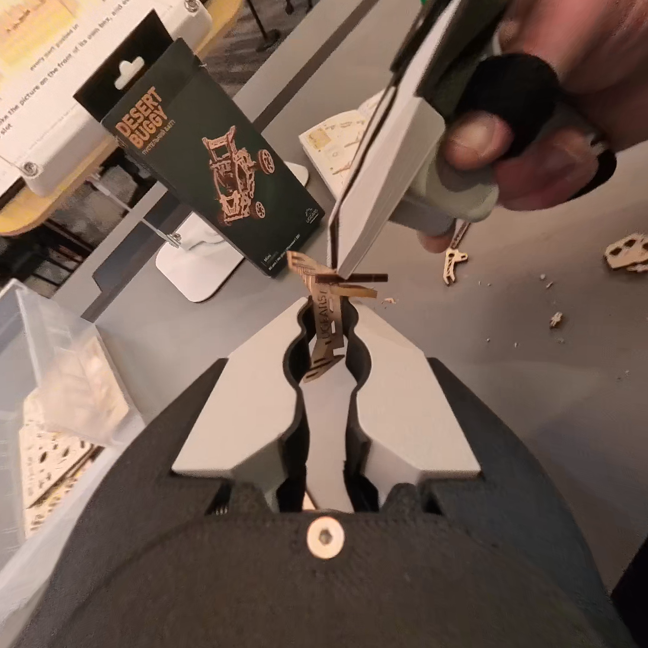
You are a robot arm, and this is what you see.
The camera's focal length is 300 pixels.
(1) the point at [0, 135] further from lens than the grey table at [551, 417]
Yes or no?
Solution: Yes
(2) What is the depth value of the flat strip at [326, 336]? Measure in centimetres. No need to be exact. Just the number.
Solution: 13
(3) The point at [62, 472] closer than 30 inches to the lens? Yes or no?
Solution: Yes
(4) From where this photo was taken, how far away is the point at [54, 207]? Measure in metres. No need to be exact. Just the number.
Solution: 0.27
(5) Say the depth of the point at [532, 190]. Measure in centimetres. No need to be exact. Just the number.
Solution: 15
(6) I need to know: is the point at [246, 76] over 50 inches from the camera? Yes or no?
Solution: Yes
